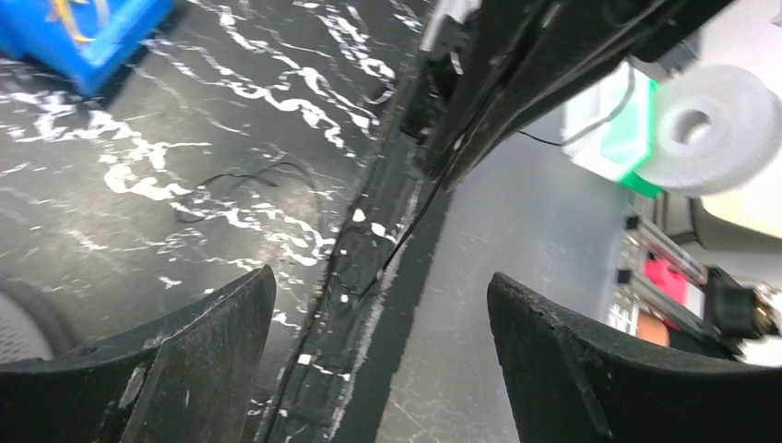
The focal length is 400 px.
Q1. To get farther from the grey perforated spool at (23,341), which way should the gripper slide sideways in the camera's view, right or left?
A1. right

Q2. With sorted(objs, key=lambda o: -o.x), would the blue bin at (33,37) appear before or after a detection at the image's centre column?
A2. after

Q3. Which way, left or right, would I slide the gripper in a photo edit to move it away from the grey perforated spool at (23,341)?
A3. right

